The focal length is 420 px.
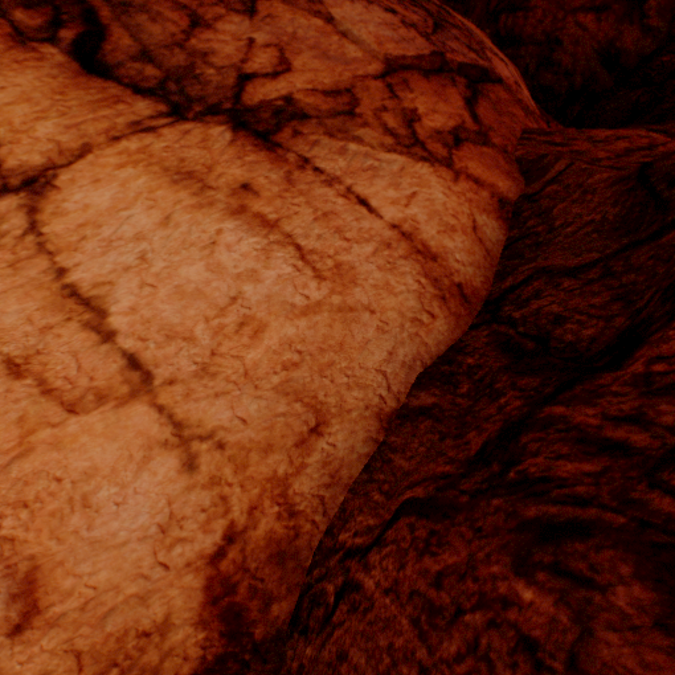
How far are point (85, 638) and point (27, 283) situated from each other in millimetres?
2076

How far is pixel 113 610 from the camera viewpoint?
2.45 meters

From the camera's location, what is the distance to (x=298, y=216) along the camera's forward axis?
3018 mm

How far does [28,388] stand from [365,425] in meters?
2.07

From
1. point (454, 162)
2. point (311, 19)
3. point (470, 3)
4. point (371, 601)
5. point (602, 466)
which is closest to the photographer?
point (602, 466)

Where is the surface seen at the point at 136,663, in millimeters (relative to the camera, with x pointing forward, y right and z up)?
(2477, -1155, -1872)

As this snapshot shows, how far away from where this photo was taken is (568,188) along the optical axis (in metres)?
3.44

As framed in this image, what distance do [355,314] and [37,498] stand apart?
7.11ft

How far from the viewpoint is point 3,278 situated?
8.33 feet

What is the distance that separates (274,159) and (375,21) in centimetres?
252

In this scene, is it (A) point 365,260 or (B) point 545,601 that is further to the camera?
(A) point 365,260

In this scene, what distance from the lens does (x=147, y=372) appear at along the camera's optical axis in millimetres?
2604

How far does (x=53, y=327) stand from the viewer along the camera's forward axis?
2.53 meters

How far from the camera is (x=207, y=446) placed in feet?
8.68

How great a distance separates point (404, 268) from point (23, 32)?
3496 millimetres

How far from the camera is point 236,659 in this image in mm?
2656

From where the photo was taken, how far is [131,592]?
248 cm

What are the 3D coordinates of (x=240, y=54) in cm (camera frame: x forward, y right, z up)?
(361, -85, 247)

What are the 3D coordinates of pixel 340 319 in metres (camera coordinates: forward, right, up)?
(2.93, 0.02, 0.13)

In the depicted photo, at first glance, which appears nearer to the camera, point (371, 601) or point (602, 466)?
point (602, 466)

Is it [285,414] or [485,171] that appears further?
[485,171]

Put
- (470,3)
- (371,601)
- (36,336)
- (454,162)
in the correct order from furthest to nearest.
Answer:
(470,3)
(454,162)
(36,336)
(371,601)

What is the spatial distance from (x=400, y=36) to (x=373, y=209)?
2586 millimetres
